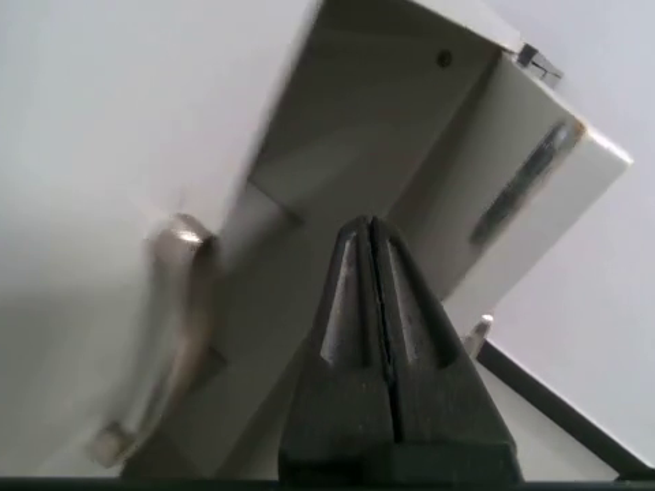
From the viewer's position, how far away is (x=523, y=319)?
128.4 cm

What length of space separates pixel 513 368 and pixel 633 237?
1.614 ft

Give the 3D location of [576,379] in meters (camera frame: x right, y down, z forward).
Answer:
(0.722, 0.390, 1.267)

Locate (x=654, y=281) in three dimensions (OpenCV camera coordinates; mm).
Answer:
(833, 92, 1111)

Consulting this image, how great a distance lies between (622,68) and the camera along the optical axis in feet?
3.310

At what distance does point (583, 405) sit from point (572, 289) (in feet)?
1.161

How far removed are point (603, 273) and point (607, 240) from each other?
9.0 cm

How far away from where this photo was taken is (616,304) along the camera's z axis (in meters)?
1.165

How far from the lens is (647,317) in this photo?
1.140 meters

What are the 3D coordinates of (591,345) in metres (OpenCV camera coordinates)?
(0.738, 0.280, 1.221)

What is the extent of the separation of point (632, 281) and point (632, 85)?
48.7 cm

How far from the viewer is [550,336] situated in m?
1.264

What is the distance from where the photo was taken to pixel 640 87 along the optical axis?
1006mm

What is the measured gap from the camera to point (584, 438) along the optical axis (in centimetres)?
110.0

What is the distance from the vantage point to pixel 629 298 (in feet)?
3.757

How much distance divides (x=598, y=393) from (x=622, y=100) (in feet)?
2.633

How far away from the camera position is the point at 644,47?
0.980 metres

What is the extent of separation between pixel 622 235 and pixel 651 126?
269 millimetres
